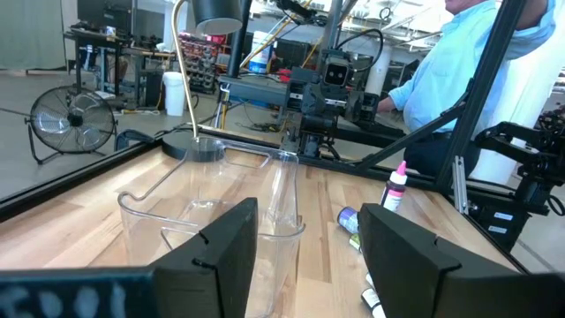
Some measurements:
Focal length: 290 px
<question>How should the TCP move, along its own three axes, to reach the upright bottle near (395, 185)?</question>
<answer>14.1 centimeters right / 10.8 centimeters down / 26.3 centimeters forward</answer>
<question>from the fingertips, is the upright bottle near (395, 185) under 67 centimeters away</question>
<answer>yes</answer>
